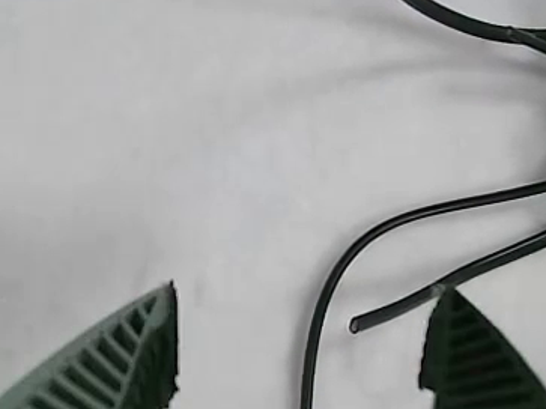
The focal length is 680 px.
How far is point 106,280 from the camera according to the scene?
0.620ft

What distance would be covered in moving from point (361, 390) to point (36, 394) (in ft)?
0.377

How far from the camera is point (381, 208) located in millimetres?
206

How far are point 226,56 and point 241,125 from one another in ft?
0.076

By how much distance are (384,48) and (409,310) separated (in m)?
0.081

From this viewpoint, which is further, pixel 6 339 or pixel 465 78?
pixel 465 78

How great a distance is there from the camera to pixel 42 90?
0.198 m

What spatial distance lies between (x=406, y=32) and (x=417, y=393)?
0.109m

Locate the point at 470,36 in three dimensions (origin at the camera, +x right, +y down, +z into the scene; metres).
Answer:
(0.063, -0.054, 0.225)

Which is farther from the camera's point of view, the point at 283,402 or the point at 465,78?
the point at 465,78

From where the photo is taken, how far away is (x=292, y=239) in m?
0.199

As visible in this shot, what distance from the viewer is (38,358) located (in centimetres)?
18.2

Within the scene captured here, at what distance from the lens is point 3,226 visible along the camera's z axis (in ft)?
0.618

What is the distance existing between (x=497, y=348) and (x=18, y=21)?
164 millimetres

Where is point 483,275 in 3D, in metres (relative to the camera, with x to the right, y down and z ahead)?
(0.060, 0.020, 0.205)

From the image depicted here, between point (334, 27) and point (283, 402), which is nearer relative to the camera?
point (283, 402)

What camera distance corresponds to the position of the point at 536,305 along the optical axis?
20.4 centimetres

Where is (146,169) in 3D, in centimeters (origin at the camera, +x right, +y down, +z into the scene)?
(-3.7, -1.0, 19.8)

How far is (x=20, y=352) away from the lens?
0.182 meters

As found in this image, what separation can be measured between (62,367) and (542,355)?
0.146m

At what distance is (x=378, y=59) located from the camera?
217 millimetres
